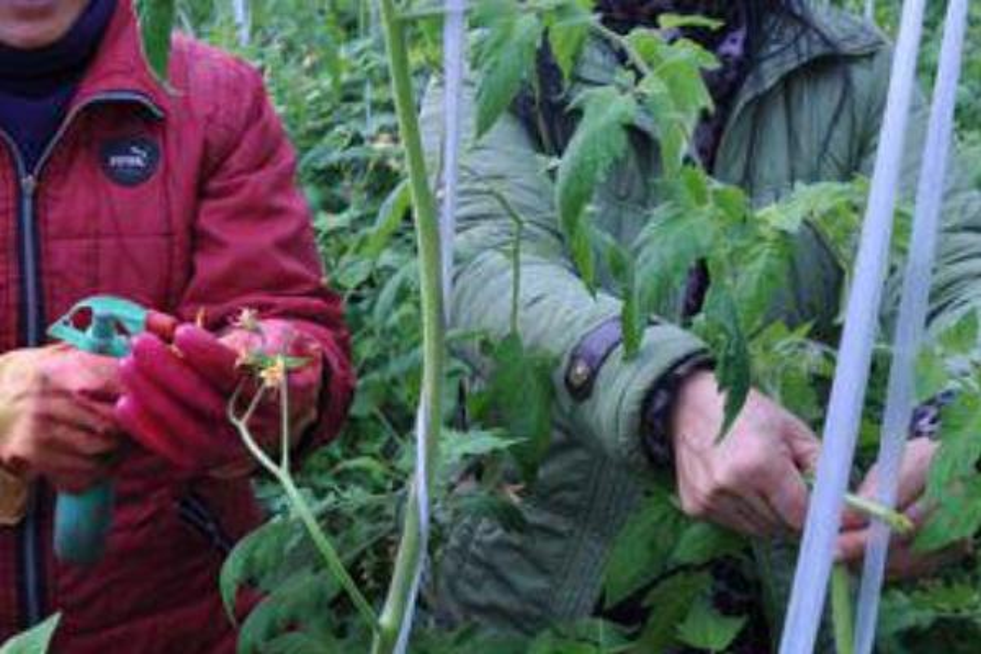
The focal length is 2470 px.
- The green leaf near column 591, row 162 — depth?
- 1.58 metres.
- Find the depth of point column 329, row 370.
- 1.97 metres.
- Depth to the pink glove near column 206, row 389, please.
- 1.75 metres.
- How far off is the green branch near column 295, row 491 from whoever took this picture?
- 1.61 metres.
- Quick one: depth of the handheld pruning tool near column 97, row 499?
- 1.85 metres.
- Point column 219, row 92 is how far from the camera?
- 2.09 metres.
